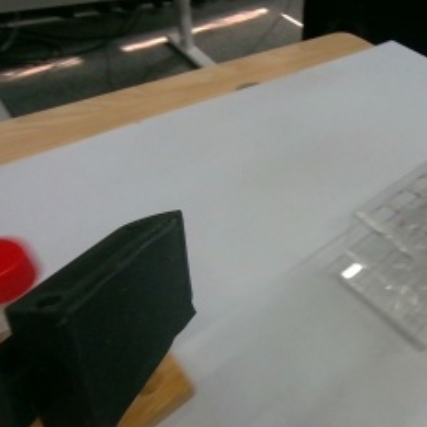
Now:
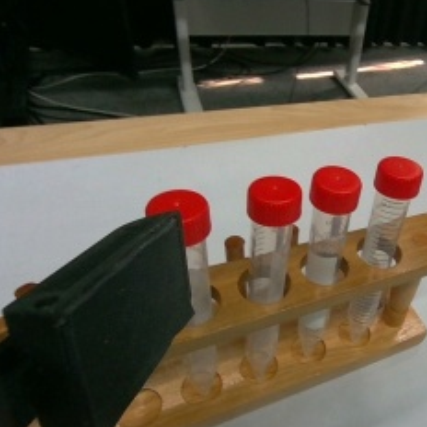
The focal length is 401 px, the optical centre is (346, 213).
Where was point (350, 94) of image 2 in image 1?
[191, 61]
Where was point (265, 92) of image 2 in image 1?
[88, 75]
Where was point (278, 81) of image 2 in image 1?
[102, 59]
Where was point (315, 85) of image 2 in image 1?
[148, 56]
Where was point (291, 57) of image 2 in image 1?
[112, 27]
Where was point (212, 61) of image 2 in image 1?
[4, 47]
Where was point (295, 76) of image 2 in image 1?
[121, 49]
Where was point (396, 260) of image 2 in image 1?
hidden
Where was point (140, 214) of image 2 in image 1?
out of view
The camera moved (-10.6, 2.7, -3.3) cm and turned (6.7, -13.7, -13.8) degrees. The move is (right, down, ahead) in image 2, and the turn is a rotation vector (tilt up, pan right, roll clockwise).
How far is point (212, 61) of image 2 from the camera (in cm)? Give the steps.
Match in image 1: (4, 47)
Lens distortion: small
Corrected for the turn = (4, 47) rotated by (-6.7, 13.7, 13.8) degrees = (187, 66)
Disparity in x = 187 − 212 = -25 px
Pixels from centre = 187 − 346 = -159 px
Depth = (focal length × move right − pixels from centre × move ahead) ÷ disparity = (401 × (-10.6) − (-159) × (-3.3)) ÷ (-25) = (-4250.6 − 524.7) ÷ (-25) = -4775.3 ÷ (-25) = 191.0 cm
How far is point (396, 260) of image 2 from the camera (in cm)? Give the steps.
Match in image 1: hidden, so can't triangulate
Depth ≈ 20.8 cm
